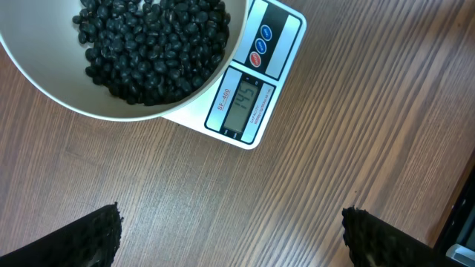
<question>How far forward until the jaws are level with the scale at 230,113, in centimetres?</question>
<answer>16.5 centimetres more.</answer>
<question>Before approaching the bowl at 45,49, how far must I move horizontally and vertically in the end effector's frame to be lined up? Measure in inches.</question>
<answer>The gripper should go 5.8 inches to the left and 2.0 inches up.</answer>
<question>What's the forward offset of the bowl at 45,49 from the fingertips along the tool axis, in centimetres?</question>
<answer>12.1 centimetres or so.</answer>
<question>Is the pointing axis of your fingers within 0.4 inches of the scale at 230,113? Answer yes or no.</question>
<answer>No</answer>
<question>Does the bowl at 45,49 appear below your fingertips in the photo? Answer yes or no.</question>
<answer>No.</answer>
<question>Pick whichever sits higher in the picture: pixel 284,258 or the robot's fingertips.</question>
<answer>In the picture, the robot's fingertips appear higher than pixel 284,258.</answer>
